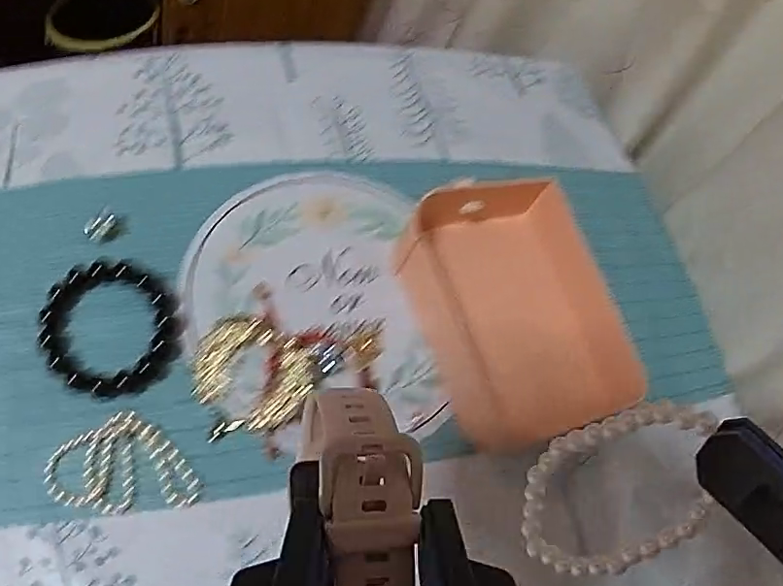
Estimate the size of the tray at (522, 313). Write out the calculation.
Real size ≈ 18.7 cm
Edge pixels: (460, 184), (567, 432)
Size in pixels = √((567 - 460)² + (432 - 184)²) = 270 px
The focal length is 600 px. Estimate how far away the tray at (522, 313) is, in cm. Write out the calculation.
Distance = focal length · real size / size in pixels = 600 · 18.7 / 270 = 41.6 cm
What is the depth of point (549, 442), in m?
0.392
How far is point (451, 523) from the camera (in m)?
0.110
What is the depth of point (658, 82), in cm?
47.7
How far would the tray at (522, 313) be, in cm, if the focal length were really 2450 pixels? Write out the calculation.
Distance = focal length · real size / size in pixels = 2450 · 18.7 / 270 = 169.7 cm
